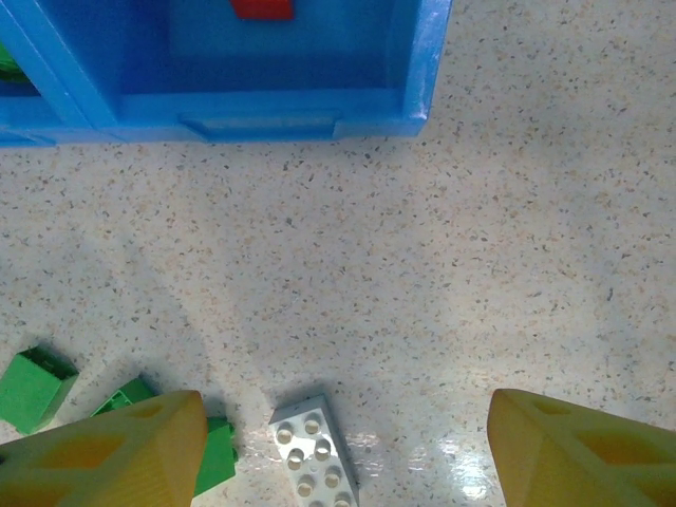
Homework: in the wrist camera image, how far above or below the gripper axis is the blue tray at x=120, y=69?
Answer:
6.7 cm up
Identify whether the green lego at x=219, y=458 is left or right of the gripper in the image.
Answer:
left
you're the gripper. is the green brick at x=134, y=391 less than 10 cm from your fingertips? Answer yes or no.
Answer:
no
do i go right to grab the blue tray? Answer yes or no.
Answer:
no
how far left-right is the white lego at x=306, y=433 relative to the hand
Answer:
2.0 cm left
What's the depth to the white lego at x=306, y=433?
Answer:
22.5 cm
